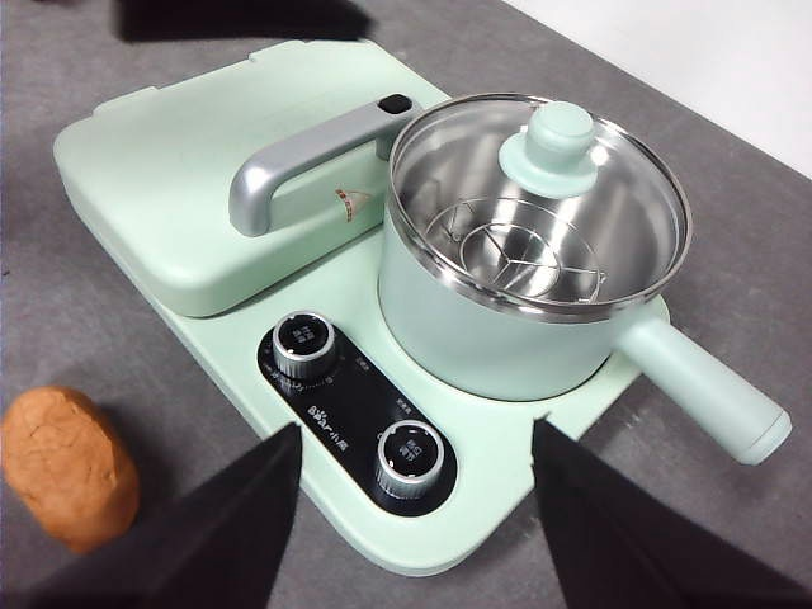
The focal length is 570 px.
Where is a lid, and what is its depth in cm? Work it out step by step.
Pixel: (562, 178)
Edge pixels: (391, 175), (688, 241)
Size in pixels = √((688 - 391)² + (241 - 175)²) = 304 px
Real size ≈ 15.5 cm
Depth = focal length × real size / size in pixels = 570 × 15.5 / 304 = 29.1 cm
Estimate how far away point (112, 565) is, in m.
0.072
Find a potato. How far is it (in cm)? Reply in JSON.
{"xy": [69, 466], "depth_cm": 28.2}
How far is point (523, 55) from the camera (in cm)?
66.4
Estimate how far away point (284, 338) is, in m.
0.308
